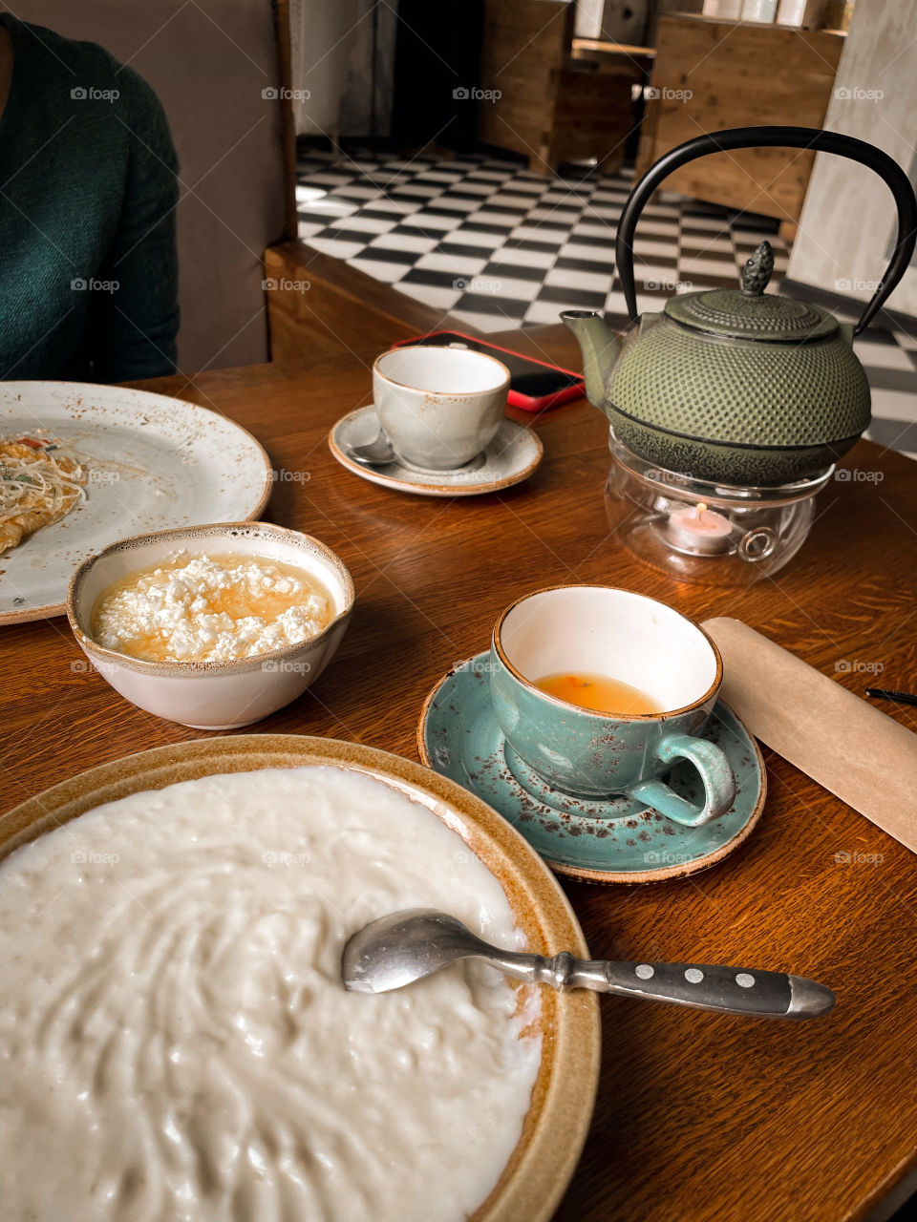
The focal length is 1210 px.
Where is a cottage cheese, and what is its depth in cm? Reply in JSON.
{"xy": [209, 609], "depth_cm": 58.2}
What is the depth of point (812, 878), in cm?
52.0
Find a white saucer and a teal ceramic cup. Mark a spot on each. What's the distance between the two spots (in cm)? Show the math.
White saucer: pixel (458, 481), depth ~ 78.4 cm
Teal ceramic cup: pixel (610, 737), depth ~ 49.4 cm
Gap in the image plane ~ 14.9 cm
Depth gap = 78.4 - 49.4 = 29.0 cm
Total distance = sqrt(gap in the image plane**2 + depth gap**2) = sqrt(14.9**2 + 29.0**2) = 32.6 cm
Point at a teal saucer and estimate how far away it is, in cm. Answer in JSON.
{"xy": [579, 819], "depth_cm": 52.6}
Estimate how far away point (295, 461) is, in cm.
81.3
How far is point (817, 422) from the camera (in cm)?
64.9
